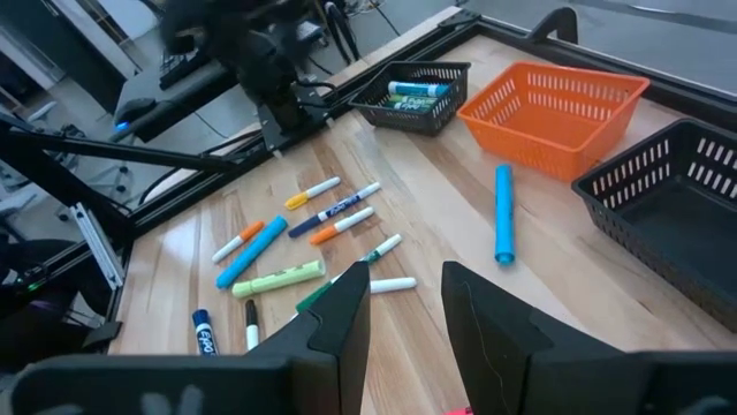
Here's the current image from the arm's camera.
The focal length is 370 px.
What's the approach distance from the fingertips to the black basket at (426, 122)? A rough figure will do.
Answer: I'd say 405 millimeters.
pointing line of jaws within 40 millimeters of the black basket at (426, 122)
Answer: no
